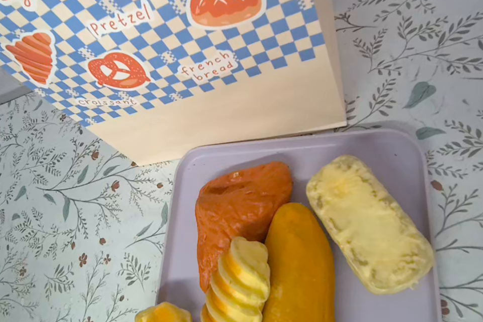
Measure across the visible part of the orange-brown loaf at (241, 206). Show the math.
Actual size ≈ 12.2 cm
Edge pixels: (197, 245), (287, 166)
Apparent size = √((287 - 197)² + (245 - 166)²) = 120 px
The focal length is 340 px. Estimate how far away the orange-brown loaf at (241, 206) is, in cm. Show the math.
Depth = focal length × actual size / apparent size = 340 × 12.2 / 120 = 34.6 cm
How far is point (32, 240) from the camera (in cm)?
53.3
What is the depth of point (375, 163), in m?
0.326
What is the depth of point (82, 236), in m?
0.485
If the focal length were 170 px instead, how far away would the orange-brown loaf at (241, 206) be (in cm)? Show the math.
Depth = focal length × actual size / apparent size = 170 × 12.2 / 120 = 17.3 cm
